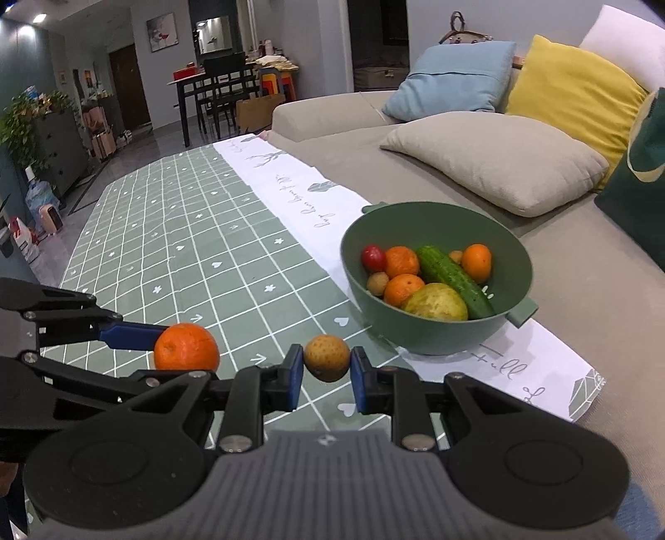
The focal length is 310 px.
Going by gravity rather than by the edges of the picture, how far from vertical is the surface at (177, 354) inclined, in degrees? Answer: 67
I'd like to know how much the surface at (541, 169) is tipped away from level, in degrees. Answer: 17
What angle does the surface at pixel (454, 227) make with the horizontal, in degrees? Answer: 65
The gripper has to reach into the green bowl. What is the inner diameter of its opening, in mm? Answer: 186
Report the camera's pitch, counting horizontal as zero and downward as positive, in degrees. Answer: 39
